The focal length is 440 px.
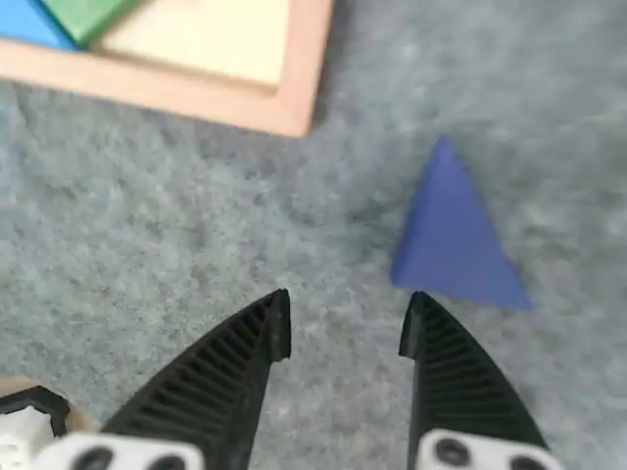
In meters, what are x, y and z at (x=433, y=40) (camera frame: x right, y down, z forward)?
(0.030, -0.053, 0.120)

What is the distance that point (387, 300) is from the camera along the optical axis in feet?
0.513

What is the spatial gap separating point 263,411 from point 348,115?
125 mm

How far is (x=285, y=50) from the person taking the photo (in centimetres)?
11.6

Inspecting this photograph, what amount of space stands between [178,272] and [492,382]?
108mm

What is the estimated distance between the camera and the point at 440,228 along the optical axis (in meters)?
0.138

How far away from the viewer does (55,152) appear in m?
0.139

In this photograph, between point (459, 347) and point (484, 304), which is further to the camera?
point (484, 304)

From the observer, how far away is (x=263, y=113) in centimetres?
12.4

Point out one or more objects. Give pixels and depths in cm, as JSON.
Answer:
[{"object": "tray", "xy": [294, 98], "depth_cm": 12.3}, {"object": "loose blue triangle", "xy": [452, 230], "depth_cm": 13.9}]

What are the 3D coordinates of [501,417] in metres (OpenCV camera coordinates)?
(0.034, 0.035, 0.085)

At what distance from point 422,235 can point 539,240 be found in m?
0.039

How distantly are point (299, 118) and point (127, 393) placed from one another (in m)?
0.134

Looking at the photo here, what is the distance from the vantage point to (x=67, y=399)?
0.185m

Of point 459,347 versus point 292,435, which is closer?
point 459,347

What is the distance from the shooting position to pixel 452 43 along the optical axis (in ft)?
0.394

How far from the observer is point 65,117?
0.134 metres

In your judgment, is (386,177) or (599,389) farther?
(599,389)
